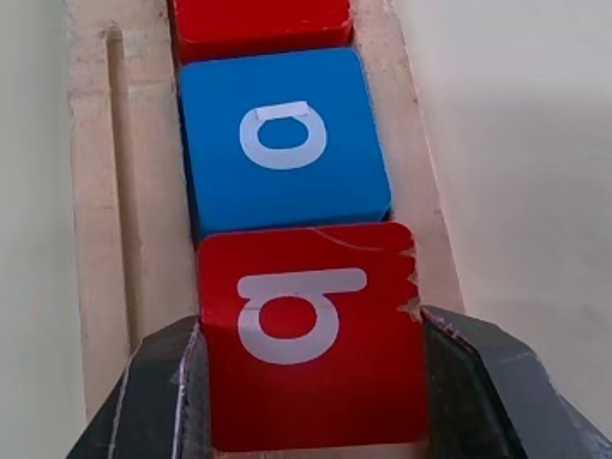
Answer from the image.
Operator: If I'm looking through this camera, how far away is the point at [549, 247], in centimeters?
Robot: roughly 11.3cm
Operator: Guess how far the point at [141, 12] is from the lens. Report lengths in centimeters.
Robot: roughly 12.2cm
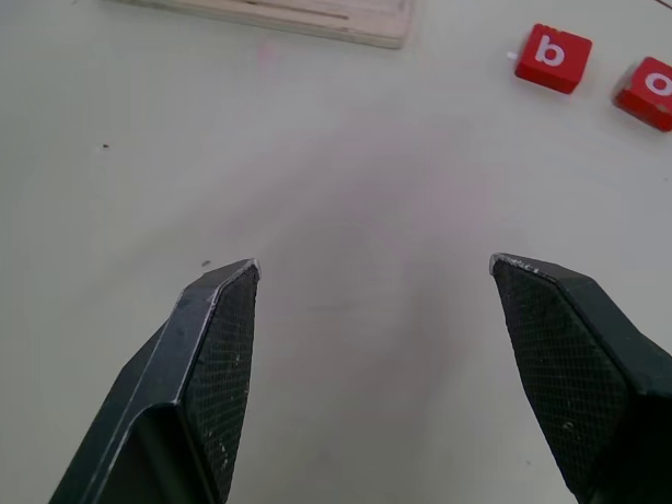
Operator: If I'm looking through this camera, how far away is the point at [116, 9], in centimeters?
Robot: roughly 22.3cm
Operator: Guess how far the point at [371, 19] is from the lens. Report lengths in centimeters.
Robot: roughly 21.9cm
